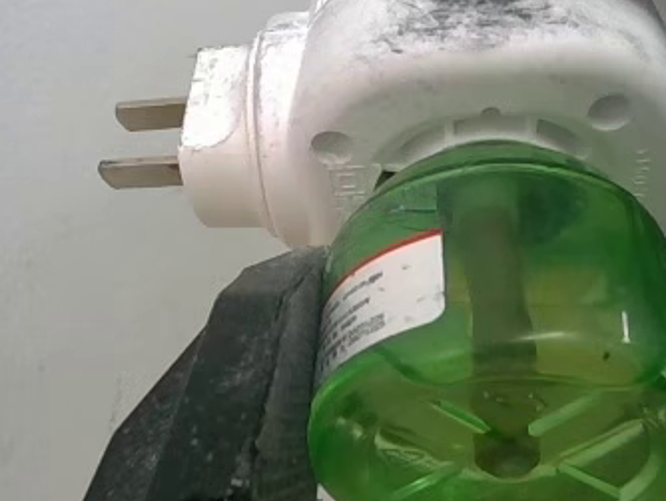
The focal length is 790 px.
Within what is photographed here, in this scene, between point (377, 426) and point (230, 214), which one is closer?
point (377, 426)

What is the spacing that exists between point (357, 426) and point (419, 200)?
24 millimetres

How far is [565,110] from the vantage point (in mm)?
93

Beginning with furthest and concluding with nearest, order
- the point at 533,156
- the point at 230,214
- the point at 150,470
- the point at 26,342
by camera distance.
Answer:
the point at 26,342 > the point at 230,214 > the point at 533,156 > the point at 150,470

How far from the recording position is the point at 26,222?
0.759 ft

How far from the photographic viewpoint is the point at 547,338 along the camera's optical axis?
7.1 centimetres

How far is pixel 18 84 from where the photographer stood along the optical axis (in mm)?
223

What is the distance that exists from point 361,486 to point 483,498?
1.4 cm

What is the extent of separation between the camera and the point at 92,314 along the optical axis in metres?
0.25

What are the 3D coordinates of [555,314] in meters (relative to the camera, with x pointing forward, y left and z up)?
(0.072, -0.021, -0.006)

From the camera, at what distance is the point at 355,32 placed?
0.10 metres

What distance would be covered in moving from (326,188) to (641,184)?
42 mm

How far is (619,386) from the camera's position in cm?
7.2

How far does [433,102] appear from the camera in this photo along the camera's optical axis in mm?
93

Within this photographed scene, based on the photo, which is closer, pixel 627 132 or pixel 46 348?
pixel 627 132

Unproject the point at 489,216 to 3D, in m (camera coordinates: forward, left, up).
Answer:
(0.081, -0.016, 0.004)

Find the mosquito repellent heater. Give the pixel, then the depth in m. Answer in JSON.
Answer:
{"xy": [453, 82], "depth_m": 0.091}

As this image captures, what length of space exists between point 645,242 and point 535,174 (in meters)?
0.01
